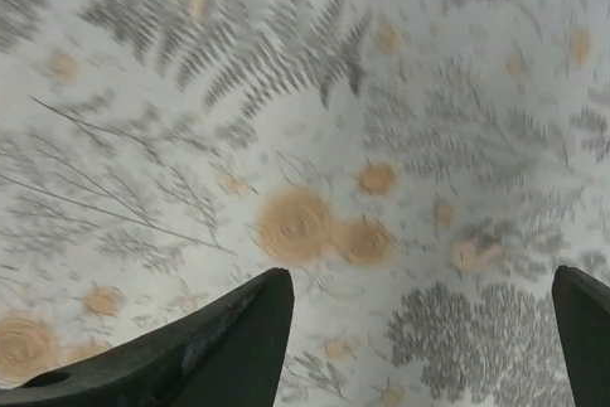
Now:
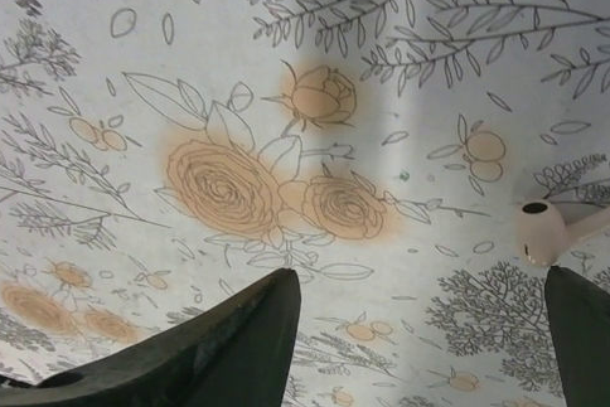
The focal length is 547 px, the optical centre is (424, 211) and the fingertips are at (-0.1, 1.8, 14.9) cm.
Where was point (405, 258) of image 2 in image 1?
[386, 280]
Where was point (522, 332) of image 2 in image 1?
[440, 339]
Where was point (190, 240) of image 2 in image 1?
[246, 264]
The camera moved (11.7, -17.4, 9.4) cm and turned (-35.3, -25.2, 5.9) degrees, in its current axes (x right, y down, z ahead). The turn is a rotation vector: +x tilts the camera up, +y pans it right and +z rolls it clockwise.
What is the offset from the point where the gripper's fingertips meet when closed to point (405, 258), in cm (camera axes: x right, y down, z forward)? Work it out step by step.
Same point in image 1: (386, 280)
Lens distortion: small
Without the rotation = (386, 280) rotated by (35.3, 25.2, -5.9) degrees = (645, -107)
Shift in y = -107 - 258 = -365 px
Pixels from centre = -107 - 211 = -318 px
Depth = (focal length * move down - pixels from centre * move ahead) / shift = (547 * (-17.4) - (-318) * 9.4) / (-365) = (-9517.8 - (-2989.2)) / (-365) = -6528.6 / (-365) = 17.9 cm
Right of the camera = (x - centre x) * depth / focal length = (405 - 424) * 17.9 / 547 = -0.6 cm
Down from the camera = (y - centre y) * depth / focal length = (258 - 211) * 17.9 / 547 = 1.5 cm
Offset = (right, down, depth) - fingertips = (-0.6, 1.5, 17.9) - (-0.1, 1.8, 14.9) = (-0.5, -0.3, 3.0) cm
Is that point where the fingertips would close? no
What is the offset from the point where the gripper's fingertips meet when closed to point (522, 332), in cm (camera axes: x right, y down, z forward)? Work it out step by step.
Same point in image 1: (440, 339)
Lens distortion: small
Without the rotation = (440, 339) rotated by (35.3, 25.2, -5.9) degrees = (715, -42)
Shift in y = -42 - 332 = -374 px
Pixels from centre = -42 - 211 = -253 px
Depth = (focal length * move down - pixels from centre * move ahead) / shift = (547 * (-17.4) - (-253) * 9.4) / (-374) = (-9517.8 - (-2378.2)) / (-374) = -7139.6 / (-374) = 19.1 cm
Right of the camera = (x - centre x) * depth / focal length = (522 - 424) * 19.1 / 547 = 3.4 cm
Down from the camera = (y - centre y) * depth / focal length = (332 - 211) * 19.1 / 547 = 4.2 cm
Offset = (right, down, depth) - fingertips = (3.4, 4.2, 19.1) - (-0.1, 1.8, 14.9) = (3.5, 2.4, 4.2) cm
Is that point where the fingertips would close? no
